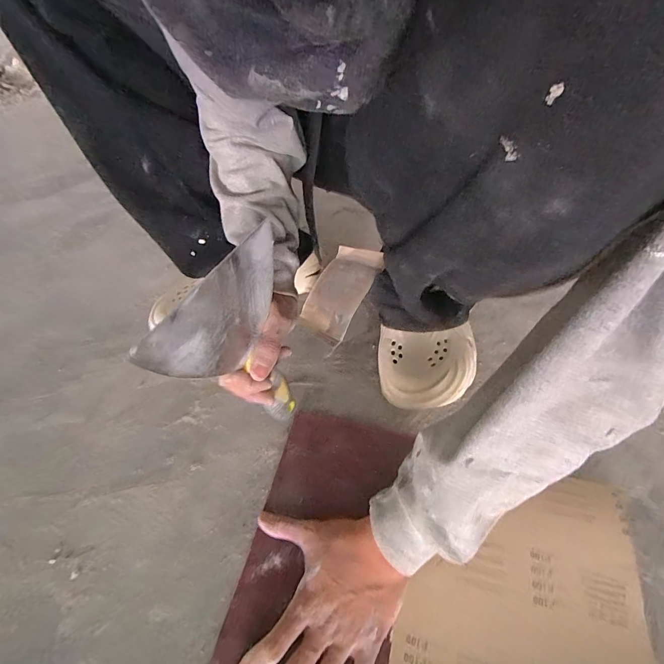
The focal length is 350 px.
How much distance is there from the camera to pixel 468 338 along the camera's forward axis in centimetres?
43.5

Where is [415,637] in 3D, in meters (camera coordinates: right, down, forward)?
(0.070, 0.254, 0.294)

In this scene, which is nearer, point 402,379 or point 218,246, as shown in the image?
point 402,379

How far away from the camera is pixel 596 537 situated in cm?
32.8

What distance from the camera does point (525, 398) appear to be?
17.3 centimetres

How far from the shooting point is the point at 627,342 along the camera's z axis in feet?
0.52

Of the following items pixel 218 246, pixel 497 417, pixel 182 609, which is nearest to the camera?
pixel 497 417

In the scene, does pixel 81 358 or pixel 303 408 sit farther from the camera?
pixel 81 358

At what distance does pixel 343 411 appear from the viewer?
42.7cm

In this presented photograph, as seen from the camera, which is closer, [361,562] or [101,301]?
[361,562]

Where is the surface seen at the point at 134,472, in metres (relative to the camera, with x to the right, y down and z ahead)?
(-0.217, 0.154, 0.388)

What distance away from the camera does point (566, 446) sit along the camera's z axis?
0.20m

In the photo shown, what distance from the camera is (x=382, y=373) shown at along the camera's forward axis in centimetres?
40.7

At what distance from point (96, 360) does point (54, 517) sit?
199mm

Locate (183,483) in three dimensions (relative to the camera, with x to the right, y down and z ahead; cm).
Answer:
(-15.9, 16.2, 37.7)

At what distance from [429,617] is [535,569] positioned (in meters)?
0.10

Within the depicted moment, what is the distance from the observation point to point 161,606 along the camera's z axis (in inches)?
12.29

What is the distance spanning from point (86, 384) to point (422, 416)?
0.43 meters

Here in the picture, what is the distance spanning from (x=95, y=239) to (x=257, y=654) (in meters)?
0.69

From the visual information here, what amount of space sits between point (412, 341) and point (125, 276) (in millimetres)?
486

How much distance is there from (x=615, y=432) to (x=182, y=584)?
36.4 centimetres

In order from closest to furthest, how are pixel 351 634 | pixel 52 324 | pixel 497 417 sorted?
pixel 497 417
pixel 351 634
pixel 52 324

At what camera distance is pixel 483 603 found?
304mm
